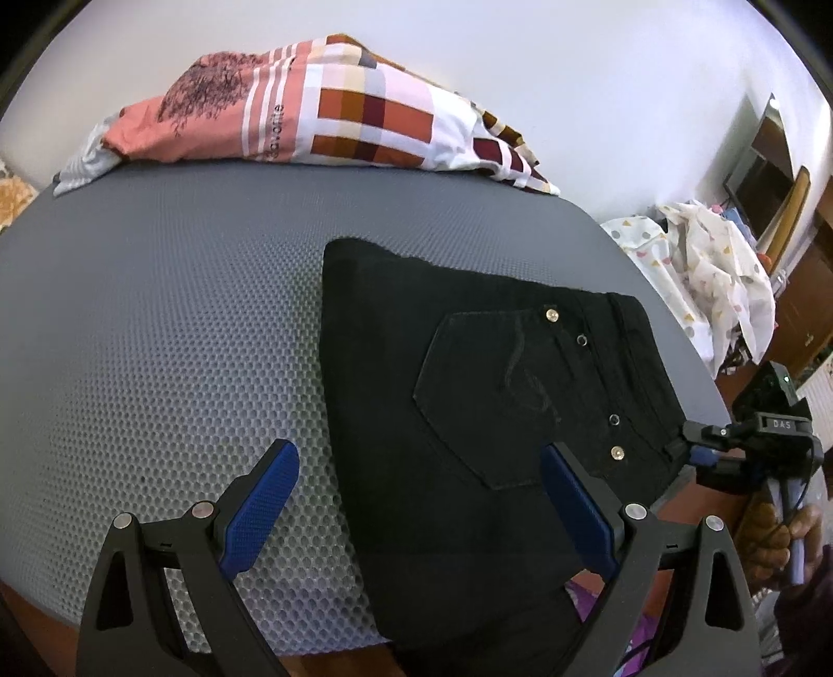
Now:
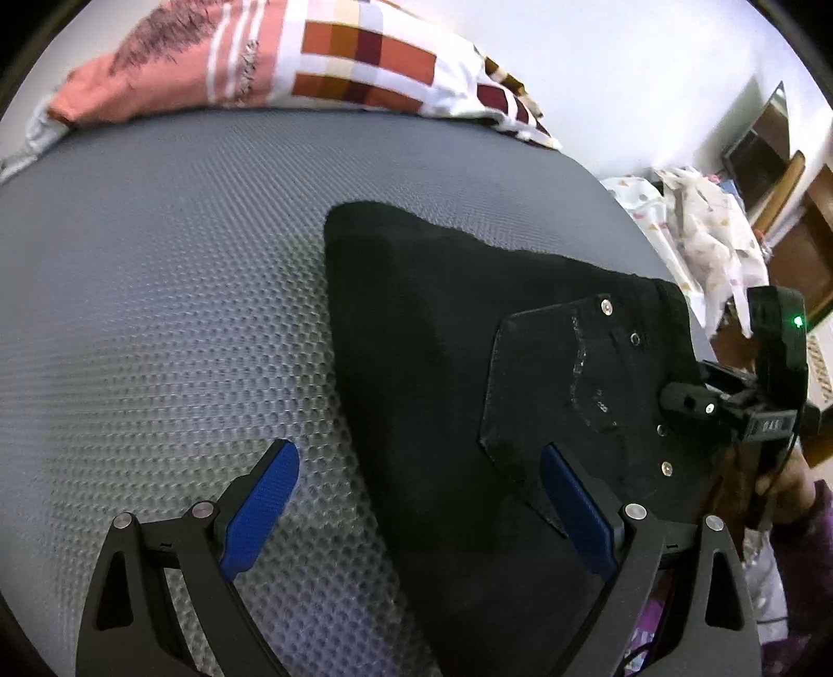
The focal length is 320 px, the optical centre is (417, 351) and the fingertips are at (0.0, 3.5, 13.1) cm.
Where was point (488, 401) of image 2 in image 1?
[420, 380]
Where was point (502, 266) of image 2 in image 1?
[452, 286]
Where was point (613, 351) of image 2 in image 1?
[556, 351]
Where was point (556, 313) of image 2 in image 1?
[497, 317]
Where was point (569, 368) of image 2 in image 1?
[505, 361]
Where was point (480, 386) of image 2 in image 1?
[414, 367]
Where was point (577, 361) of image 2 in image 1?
[514, 355]
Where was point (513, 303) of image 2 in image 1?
[457, 309]
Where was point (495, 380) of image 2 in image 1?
[429, 364]
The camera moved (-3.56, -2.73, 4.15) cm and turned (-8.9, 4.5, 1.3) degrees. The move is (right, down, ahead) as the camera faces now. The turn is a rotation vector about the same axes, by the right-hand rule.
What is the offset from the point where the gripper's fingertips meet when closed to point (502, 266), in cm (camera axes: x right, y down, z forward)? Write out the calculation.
Same point in image 1: (452, 286)
Lens distortion: small
Corrected for the turn = (452, 286) rotated by (8.9, -4.5, -1.3) degrees = (426, 232)
Disparity in x = 426 - 502 = -76 px
Pixels from centre = 426 - 417 = 9 px
Depth = (focal length · move right - pixels from centre · move ahead) / disparity = (320 · (-3.56) - 9 · 4.15) / (-76) = (-1139.2 - 37.35) / (-76) = -1176.55 / (-76) = 15.5 cm
Right of the camera ≈ 4.3 cm
Down from the camera ≈ -4.3 cm
Offset = (right, down, depth) - fingertips = (4.3, -4.3, 15.5) - (0.0, 3.5, 13.1) = (4.3, -7.8, 2.4) cm
Between the fingers? no
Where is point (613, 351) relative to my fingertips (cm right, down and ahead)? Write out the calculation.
Same point in image 1: (556, 351)
Lens distortion: too large to triangulate
Estimated depth ≈ 16.7 cm
Right of the camera ≈ 11.8 cm
Down from the camera ≈ 0.0 cm
Offset = (right, down, depth) - fingertips = (11.8, 0.0, 16.7) - (0.0, 3.5, 13.1) = (11.8, -3.5, 3.6) cm
Between the fingers? no
